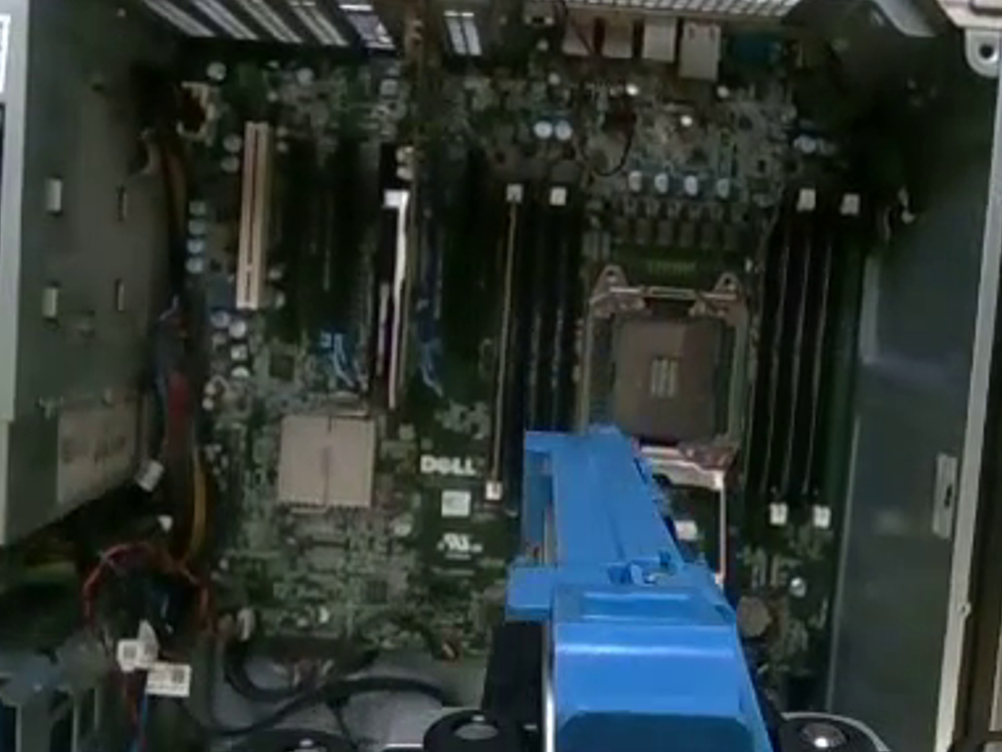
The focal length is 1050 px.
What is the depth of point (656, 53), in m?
0.468
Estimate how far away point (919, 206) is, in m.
0.443
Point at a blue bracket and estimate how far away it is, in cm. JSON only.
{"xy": [650, 684], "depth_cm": 10.7}
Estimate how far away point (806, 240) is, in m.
0.501
